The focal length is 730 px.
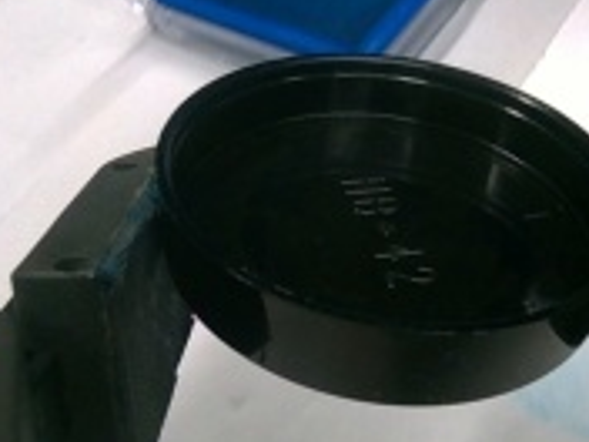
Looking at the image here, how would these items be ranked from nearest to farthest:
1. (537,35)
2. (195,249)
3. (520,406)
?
(195,249) < (520,406) < (537,35)

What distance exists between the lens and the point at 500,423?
152 mm

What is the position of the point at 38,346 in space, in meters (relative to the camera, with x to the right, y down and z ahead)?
(-0.023, 0.012, 0.068)

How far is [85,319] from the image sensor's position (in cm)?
6.6

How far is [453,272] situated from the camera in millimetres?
78

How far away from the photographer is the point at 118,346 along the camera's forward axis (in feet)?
0.22

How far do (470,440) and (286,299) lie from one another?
106 millimetres

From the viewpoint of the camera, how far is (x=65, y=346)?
67 millimetres

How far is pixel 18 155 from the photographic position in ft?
0.75

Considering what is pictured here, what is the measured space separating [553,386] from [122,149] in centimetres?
14.0

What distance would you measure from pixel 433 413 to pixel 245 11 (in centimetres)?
13.6

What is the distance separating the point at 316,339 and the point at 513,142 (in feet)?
0.13

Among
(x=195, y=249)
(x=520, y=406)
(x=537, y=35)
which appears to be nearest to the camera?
(x=195, y=249)

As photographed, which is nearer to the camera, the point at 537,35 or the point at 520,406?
the point at 520,406

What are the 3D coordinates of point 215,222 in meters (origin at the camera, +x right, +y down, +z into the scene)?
(-0.009, 0.000, 0.082)

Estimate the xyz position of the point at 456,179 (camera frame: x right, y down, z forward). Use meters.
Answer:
(0.020, -0.005, 0.087)

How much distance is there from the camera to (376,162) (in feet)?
0.29

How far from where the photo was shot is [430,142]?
90 mm

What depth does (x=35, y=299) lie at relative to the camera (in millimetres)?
67

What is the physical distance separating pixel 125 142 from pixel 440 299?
0.17 meters

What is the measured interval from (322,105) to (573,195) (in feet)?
0.10
